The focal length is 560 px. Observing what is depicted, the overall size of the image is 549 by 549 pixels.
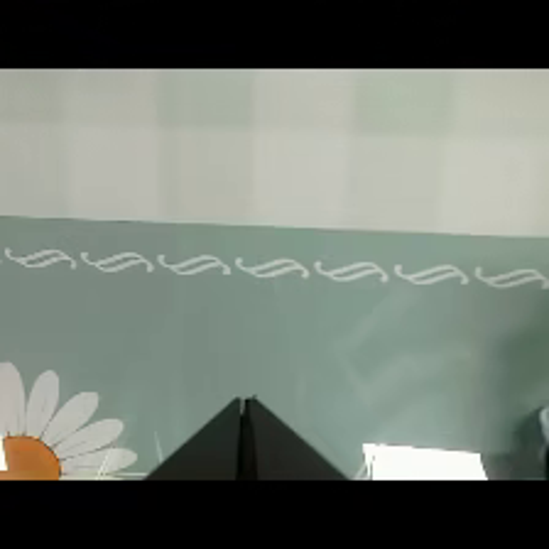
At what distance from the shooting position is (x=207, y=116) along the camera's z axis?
0.782 ft

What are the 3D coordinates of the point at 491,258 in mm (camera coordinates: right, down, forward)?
(115, -21, 257)

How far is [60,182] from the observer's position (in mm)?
249

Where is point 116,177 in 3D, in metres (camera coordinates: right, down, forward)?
(-0.054, -0.056, 0.248)

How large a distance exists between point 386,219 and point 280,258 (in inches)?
1.98

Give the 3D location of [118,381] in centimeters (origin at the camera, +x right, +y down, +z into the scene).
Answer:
(-6.0, 3.8, 28.4)

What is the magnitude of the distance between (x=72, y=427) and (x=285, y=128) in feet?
0.602

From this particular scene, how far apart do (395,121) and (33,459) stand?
23.9cm

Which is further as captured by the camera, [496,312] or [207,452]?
[496,312]

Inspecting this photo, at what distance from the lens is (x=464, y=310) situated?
266mm

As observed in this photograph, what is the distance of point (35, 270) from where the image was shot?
0.265 meters

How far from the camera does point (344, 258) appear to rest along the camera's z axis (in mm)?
258

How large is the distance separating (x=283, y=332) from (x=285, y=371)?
0.022 metres

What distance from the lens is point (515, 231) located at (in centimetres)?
25.2

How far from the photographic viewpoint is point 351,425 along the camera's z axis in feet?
0.959

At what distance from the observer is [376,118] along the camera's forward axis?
9.29 inches

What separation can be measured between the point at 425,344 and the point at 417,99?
11.3 cm

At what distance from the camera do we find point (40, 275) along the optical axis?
0.266 m

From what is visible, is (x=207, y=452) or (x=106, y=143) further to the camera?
(x=106, y=143)

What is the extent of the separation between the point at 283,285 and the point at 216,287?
3.1 cm

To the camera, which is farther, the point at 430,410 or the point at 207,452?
the point at 430,410
